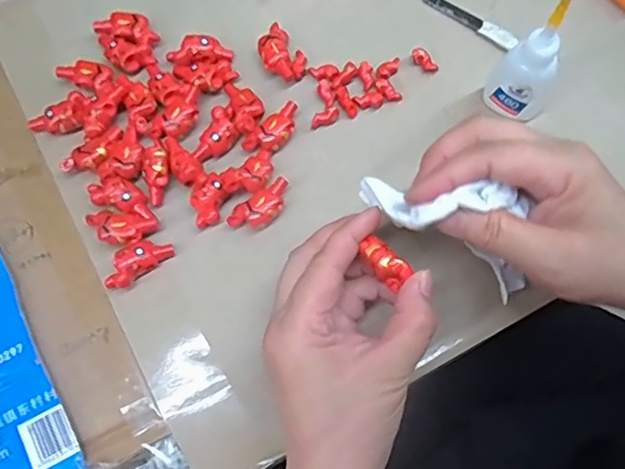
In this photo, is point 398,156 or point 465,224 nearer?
point 465,224

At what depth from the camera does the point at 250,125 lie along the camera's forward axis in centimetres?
31.9

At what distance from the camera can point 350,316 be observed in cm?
27.6

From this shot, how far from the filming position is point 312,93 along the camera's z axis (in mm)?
337

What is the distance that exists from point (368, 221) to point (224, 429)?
13.2cm

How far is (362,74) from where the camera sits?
1.105 feet

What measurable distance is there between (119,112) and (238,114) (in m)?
0.071

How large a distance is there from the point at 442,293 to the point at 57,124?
0.239 metres

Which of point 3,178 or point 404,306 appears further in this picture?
point 3,178

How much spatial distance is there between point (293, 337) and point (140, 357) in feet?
0.348

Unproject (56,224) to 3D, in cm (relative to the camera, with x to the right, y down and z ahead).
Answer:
(-14.4, -0.5, 32.1)

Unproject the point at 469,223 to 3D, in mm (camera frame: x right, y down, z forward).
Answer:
(71, -5, 244)

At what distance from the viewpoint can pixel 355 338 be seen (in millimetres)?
250

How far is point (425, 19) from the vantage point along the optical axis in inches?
13.79

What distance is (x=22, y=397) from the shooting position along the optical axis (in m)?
0.289

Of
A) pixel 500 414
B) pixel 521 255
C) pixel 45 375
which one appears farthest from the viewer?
pixel 500 414

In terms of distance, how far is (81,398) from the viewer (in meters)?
0.291

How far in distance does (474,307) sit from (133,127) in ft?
0.720

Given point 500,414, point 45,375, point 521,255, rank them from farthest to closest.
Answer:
point 500,414 → point 45,375 → point 521,255

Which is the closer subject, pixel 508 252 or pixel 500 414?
pixel 508 252

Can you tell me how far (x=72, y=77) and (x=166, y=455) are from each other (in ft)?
0.731

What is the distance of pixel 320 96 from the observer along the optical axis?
33.6 cm

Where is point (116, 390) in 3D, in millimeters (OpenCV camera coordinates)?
(-102, 81, 291)
